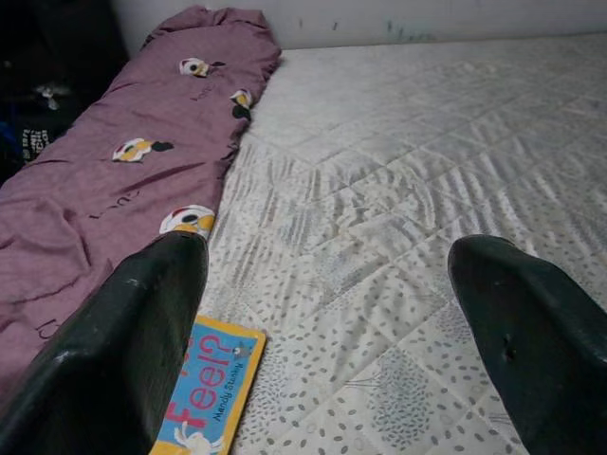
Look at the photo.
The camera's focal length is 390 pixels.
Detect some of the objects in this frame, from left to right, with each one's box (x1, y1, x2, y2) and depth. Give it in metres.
- purple blanket: [0, 7, 280, 406], 0.814 m
- blue and yellow book: [150, 316, 266, 455], 0.407 m

